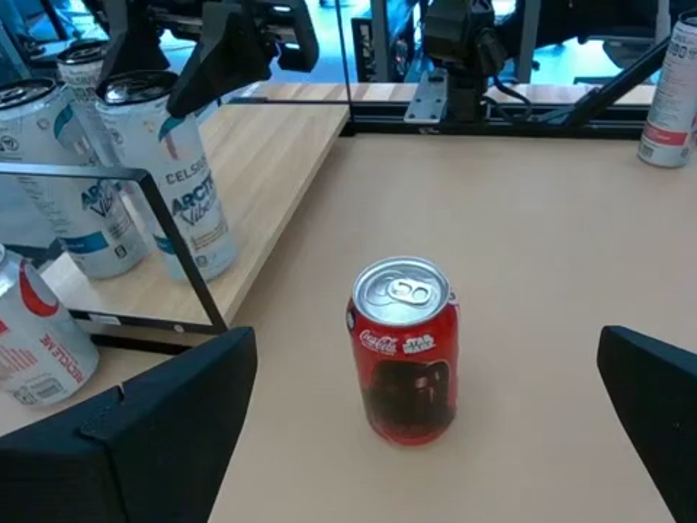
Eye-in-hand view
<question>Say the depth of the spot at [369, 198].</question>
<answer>58.8 centimeters</answer>
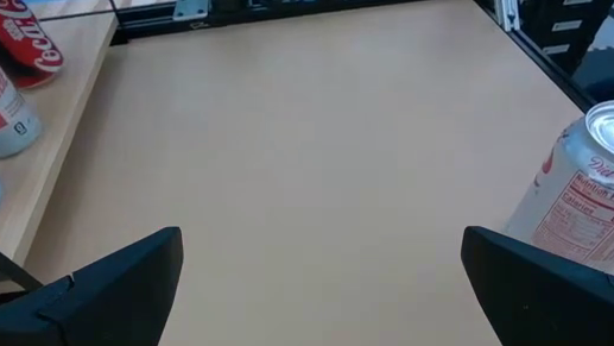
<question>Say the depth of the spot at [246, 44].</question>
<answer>57.9 centimeters</answer>
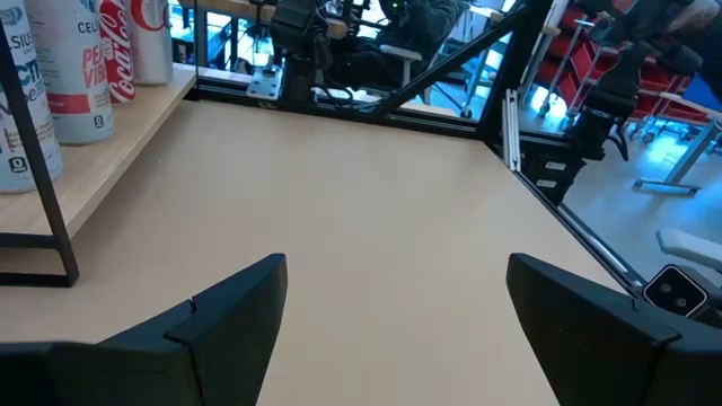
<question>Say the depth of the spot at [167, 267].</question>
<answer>29.8 centimeters</answer>
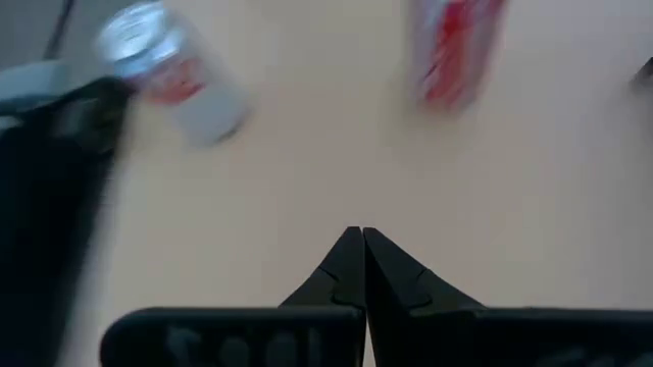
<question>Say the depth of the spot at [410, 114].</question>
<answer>30.9 centimeters</answer>
